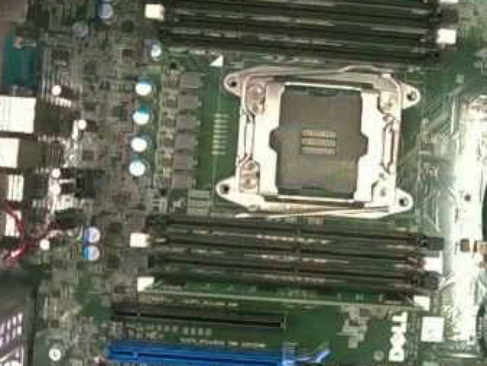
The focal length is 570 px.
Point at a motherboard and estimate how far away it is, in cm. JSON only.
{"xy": [265, 158], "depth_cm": 29.4}
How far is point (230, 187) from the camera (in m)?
0.299
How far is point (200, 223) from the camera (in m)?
0.297
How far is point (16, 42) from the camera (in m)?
0.292
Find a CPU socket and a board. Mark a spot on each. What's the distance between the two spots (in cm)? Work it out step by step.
CPU socket: at (320, 130), depth: about 29.9 cm
Board: at (483, 126), depth: about 30.3 cm
Difference across the image: about 8.7 cm
Depth difference = 30.3 - 29.9 = 0.4 cm
Total distance = sqrt(difference across the image^2 + depth difference^2) = sqrt(8.7^2 + 0.4^2) = 8.7 cm
